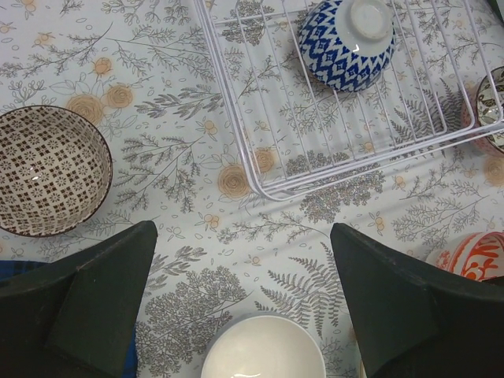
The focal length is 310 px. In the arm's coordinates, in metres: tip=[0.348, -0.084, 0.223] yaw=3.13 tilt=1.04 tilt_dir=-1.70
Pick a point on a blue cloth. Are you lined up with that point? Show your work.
Blue cloth: pixel (18, 265)
Spot straight below the gripper: (210, 233)
Offset right in the image ≈ -0.187 m
Offset up in the image ≈ -0.033 m
Image right, in the arm's axes = (cos(yaw), sin(yaw)) = (cos(3.13), sin(3.13)) = (-1.000, 0.012)
Image up, in the arm's axes = (-sin(yaw), cos(yaw)) = (-0.012, -1.000)
Move = offset right × image right + offset up × image up = -0.187 × (-1.000, 0.012) + (-0.033) × (-0.012, -1.000) = (0.187, 0.031) m
Target = tip + move = (0.348, -0.084) + (0.187, 0.031) = (0.535, -0.053) m
Length of the move = √(0.187² + 0.031²) = 0.190 m
Lined up (within 0.02 m)? 0.190 ≥ 0.02, so no
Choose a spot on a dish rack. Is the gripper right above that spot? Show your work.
Dish rack: pixel (326, 138)
Spot straight below the gripper: (210, 233)
Offset right in the image ≈ 0.140 m
Offset up in the image ≈ 0.119 m
Image right, in the arm's axes = (cos(yaw), sin(yaw)) = (cos(3.13), sin(3.13)) = (-1.000, 0.012)
Image up, in the arm's axes = (-sin(yaw), cos(yaw)) = (-0.012, -1.000)
Move = offset right × image right + offset up × image up = 0.140 × (-1.000, 0.012) + 0.119 × (-0.012, -1.000) = (-0.141, -0.117) m
Target = tip + move = (0.348, -0.084) + (-0.141, -0.117) = (0.207, -0.201) m
Length of the move = √((-0.141)² + (-0.117)²) = 0.183 m
Lined up (within 0.02 m)? 0.183 ≥ 0.02, so no
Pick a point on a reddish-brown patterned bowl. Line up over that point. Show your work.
Reddish-brown patterned bowl: pixel (55, 155)
Spot straight below the gripper: (210, 233)
Offset right in the image ≈ -0.162 m
Offset up in the image ≈ 0.078 m
Image right, in the arm's axes = (cos(yaw), sin(yaw)) = (cos(3.13), sin(3.13)) = (-1.000, 0.012)
Image up, in the arm's axes = (-sin(yaw), cos(yaw)) = (-0.012, -1.000)
Move = offset right × image right + offset up × image up = -0.162 × (-1.000, 0.012) + 0.078 × (-0.012, -1.000) = (0.161, -0.080) m
Target = tip + move = (0.348, -0.084) + (0.161, -0.080) = (0.509, -0.164) m
Length of the move = √(0.161² + (-0.080)²) = 0.180 m
Lined up to begin with (within 0.02 m)? 0.180 ≥ 0.02, so no
